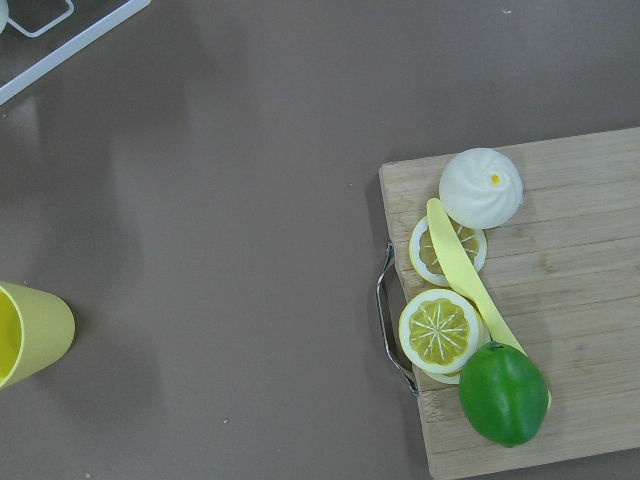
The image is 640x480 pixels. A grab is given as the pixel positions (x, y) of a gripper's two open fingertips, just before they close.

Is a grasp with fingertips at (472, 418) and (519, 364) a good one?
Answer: No

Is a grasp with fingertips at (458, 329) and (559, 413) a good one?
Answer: Yes

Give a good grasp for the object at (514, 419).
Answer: [[470, 448], [518, 334]]

